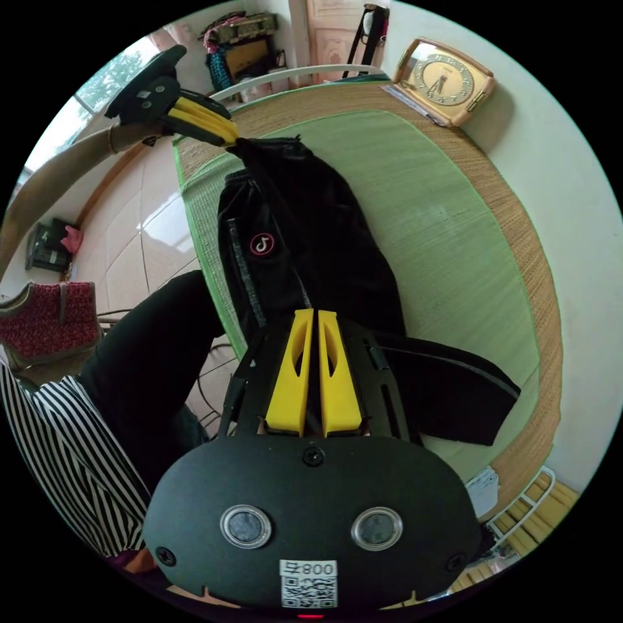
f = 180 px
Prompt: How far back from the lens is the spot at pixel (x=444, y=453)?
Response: 244 millimetres

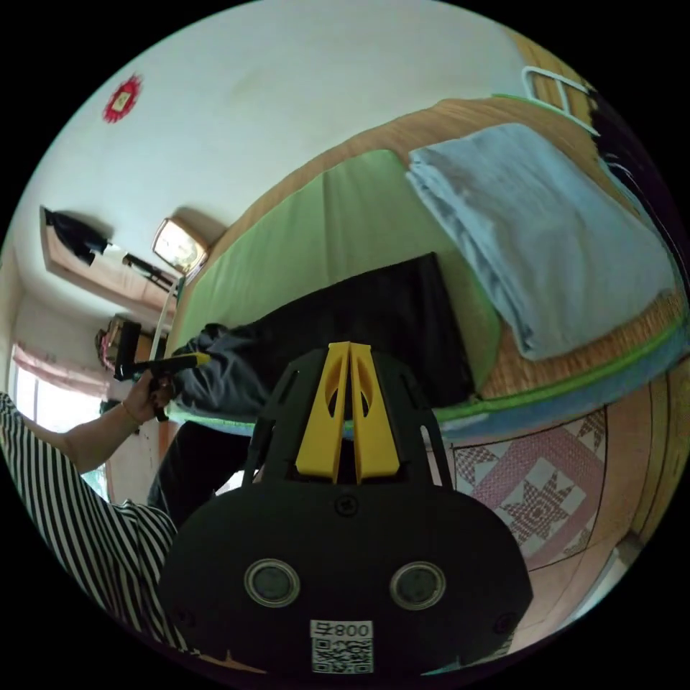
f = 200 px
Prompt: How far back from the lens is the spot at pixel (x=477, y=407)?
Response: 215 millimetres

